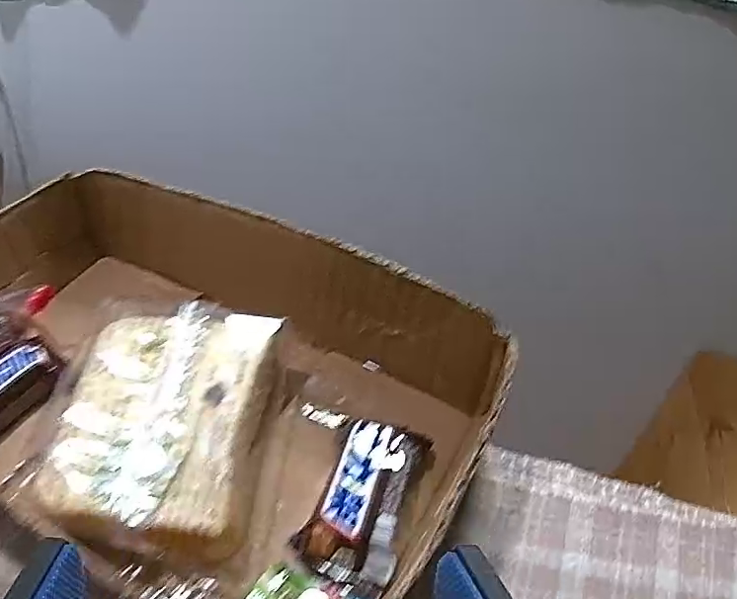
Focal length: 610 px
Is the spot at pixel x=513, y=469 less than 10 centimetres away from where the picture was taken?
No.
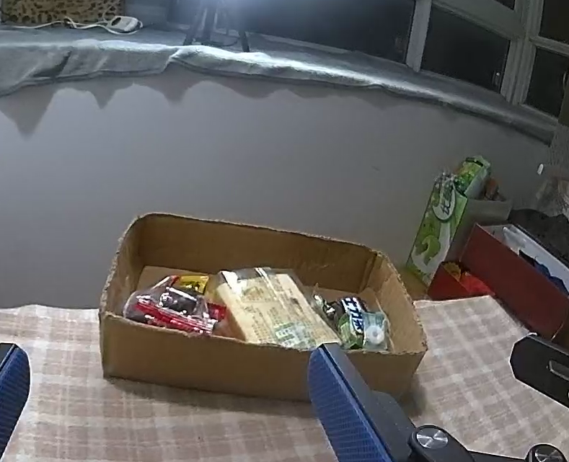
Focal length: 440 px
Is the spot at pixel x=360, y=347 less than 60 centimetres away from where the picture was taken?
Yes.
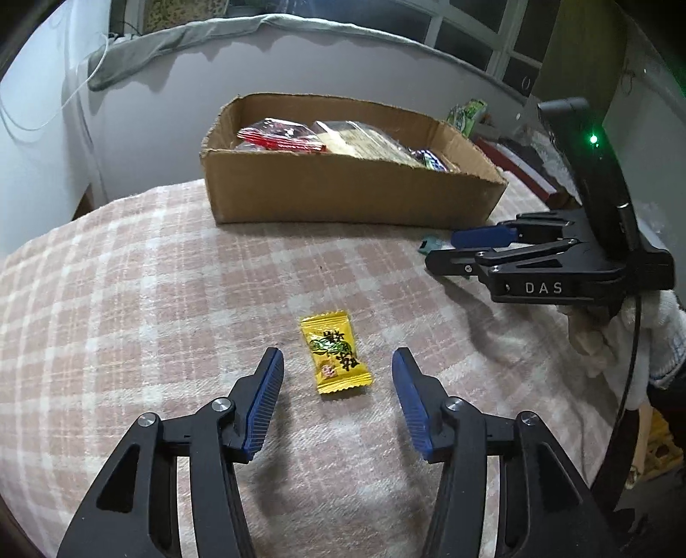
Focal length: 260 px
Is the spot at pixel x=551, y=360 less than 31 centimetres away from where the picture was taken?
Yes.
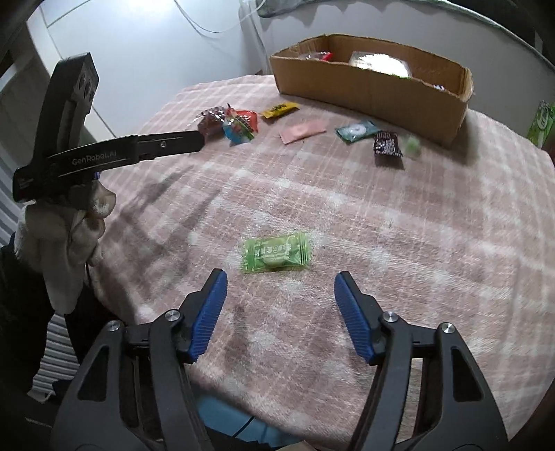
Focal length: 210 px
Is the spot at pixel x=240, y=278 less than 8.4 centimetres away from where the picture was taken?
No.
